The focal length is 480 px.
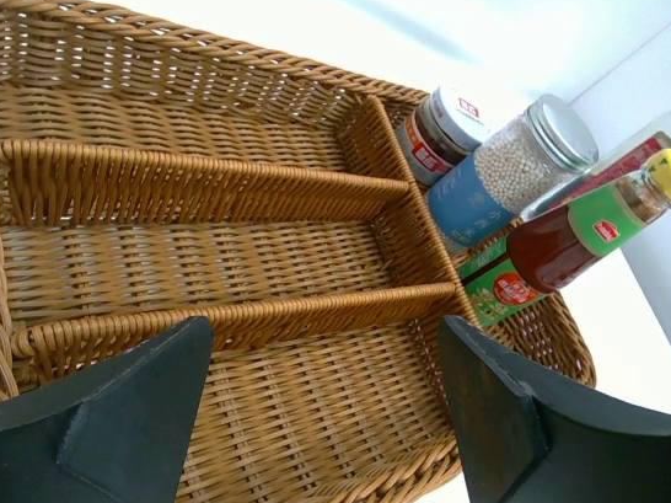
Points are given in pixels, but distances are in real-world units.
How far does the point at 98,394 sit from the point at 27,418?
14 millimetres

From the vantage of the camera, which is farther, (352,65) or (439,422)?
(352,65)

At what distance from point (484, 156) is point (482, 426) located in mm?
270

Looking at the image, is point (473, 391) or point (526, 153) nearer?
point (473, 391)

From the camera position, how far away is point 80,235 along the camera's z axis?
0.25 meters

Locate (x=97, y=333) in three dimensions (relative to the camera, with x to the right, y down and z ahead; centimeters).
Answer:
(-8.9, 3.1, 17.7)

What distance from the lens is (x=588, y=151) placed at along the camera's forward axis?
315 mm

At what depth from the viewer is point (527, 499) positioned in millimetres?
79

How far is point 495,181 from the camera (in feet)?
1.10

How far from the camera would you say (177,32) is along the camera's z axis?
29.4 cm

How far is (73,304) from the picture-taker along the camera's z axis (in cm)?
23.1

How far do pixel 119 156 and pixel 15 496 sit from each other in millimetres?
191

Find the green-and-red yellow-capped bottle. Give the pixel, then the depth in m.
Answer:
(568, 235), 0.298 m

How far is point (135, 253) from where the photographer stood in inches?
10.35

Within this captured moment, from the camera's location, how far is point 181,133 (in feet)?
1.06

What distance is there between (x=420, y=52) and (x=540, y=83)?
290 millimetres

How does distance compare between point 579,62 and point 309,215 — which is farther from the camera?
point 579,62

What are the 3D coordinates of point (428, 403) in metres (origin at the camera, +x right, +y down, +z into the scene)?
(0.065, 0.106, 0.328)

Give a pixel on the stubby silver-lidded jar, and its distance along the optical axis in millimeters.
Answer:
(506, 175), 329 millimeters
